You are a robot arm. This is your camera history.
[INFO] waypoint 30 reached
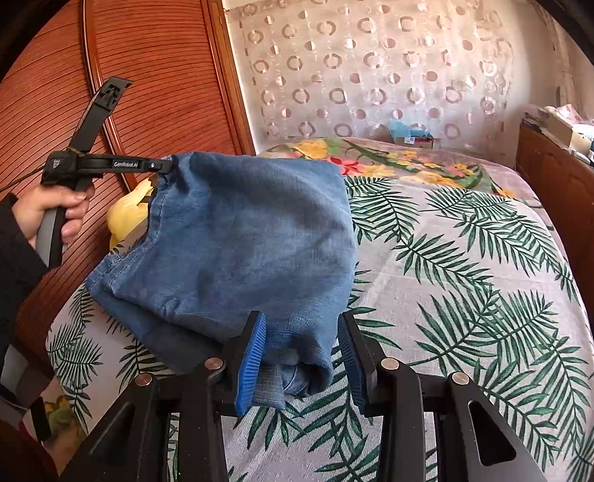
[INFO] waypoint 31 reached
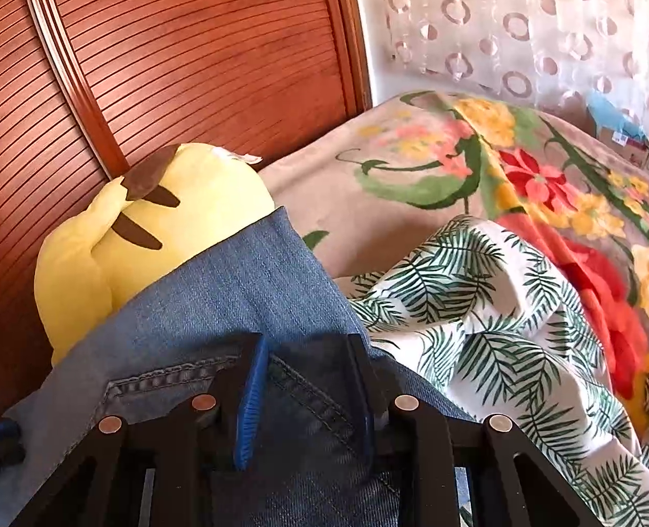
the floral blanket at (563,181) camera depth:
602 mm
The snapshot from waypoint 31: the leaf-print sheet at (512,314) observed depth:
312 mm
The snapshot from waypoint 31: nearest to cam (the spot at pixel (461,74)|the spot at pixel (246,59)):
The spot at pixel (246,59)
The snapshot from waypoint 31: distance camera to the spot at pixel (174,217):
336 mm
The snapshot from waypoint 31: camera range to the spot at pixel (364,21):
1466 mm
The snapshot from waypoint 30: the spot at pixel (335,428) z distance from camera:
123 mm
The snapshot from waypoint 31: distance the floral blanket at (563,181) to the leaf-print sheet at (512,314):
535 mm
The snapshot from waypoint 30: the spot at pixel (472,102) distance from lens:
1246 mm
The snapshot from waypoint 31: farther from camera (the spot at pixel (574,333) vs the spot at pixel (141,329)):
The spot at pixel (574,333)
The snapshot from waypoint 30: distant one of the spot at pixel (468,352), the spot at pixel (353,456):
The spot at pixel (468,352)
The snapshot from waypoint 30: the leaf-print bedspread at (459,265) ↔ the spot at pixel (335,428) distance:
195 mm
